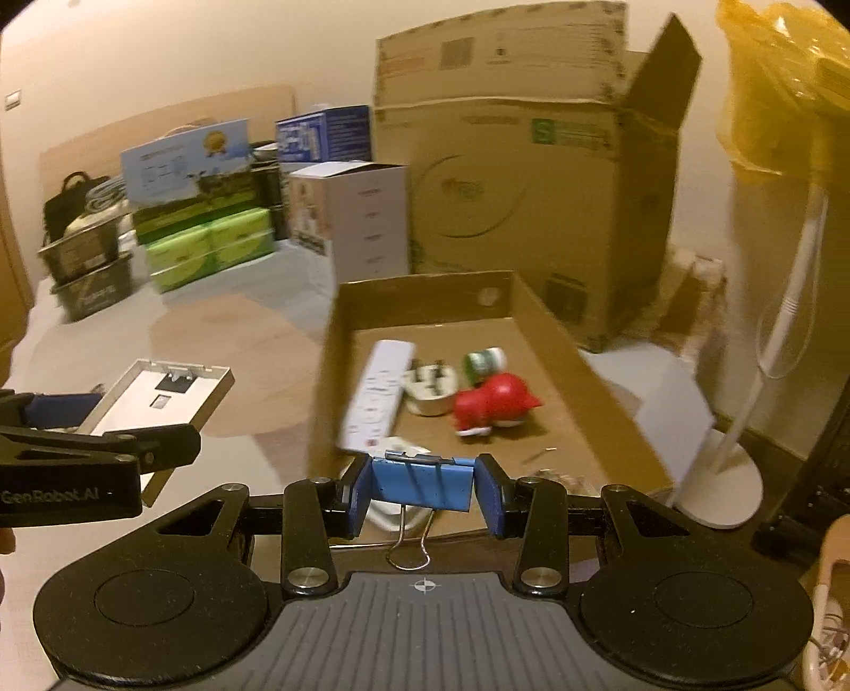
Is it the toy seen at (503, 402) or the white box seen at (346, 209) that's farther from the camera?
The white box sits farther back.
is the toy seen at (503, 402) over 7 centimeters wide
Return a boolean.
False
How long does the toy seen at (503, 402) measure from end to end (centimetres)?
About 6.4 centimeters, I think.
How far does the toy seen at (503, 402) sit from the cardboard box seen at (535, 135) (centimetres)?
Around 28.1 centimeters.
